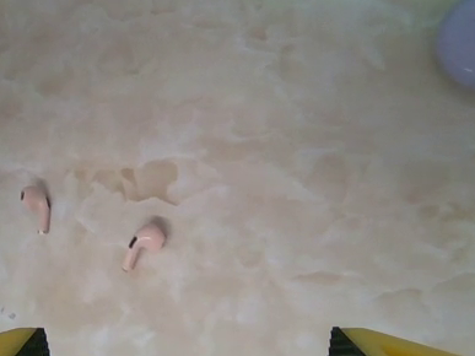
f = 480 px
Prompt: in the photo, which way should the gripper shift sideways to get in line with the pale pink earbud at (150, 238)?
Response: left

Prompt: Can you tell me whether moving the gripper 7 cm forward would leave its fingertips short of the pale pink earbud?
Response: yes

